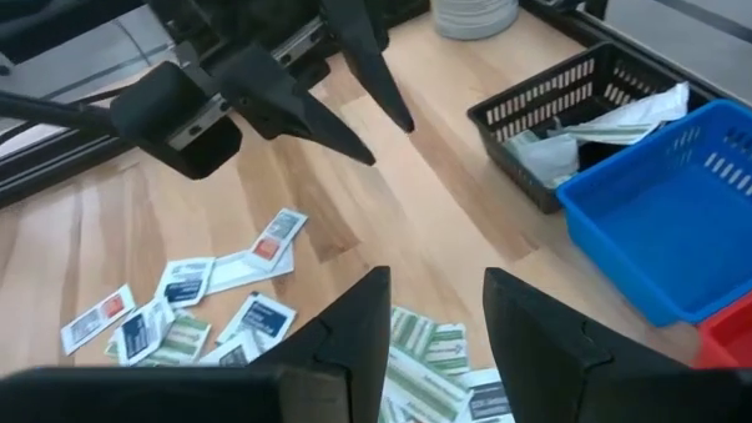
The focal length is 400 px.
Q1. Would the part of the black bin near (605, 79) survive a crop that discards the left half of the image?
A1. Yes

Q2. If the black bin near (605, 79) were shoved to the left across the picture, would it head toward the middle or the edge?
A2. The middle

Q3. If the camera swivels sideways, in which direction, right or left, is the blue bin near (682, 207) lost before it is ever centred?
A3. Left

